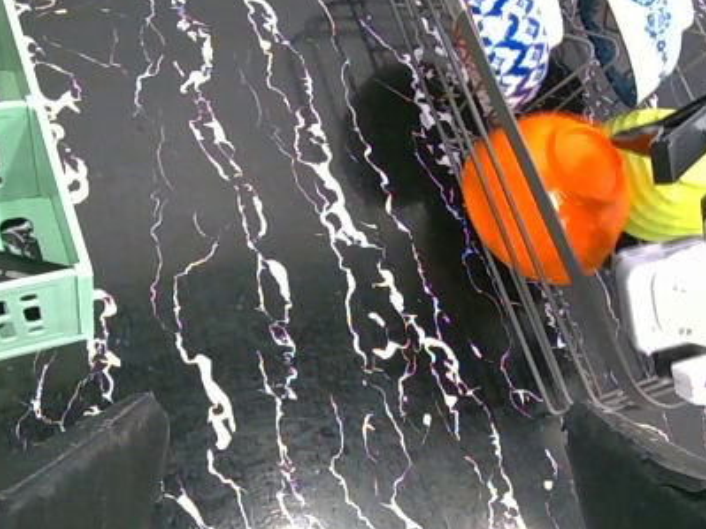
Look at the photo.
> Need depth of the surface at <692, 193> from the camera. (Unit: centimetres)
That's 45.5 cm.
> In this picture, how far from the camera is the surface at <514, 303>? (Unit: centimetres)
About 46.4 cm from the camera.
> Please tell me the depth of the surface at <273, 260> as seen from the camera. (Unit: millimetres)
I'd say 416 mm.
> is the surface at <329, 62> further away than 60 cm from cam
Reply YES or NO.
NO
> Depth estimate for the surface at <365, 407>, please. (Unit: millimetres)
398 mm or so.
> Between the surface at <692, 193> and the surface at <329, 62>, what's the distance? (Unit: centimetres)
The distance is about 26.1 cm.
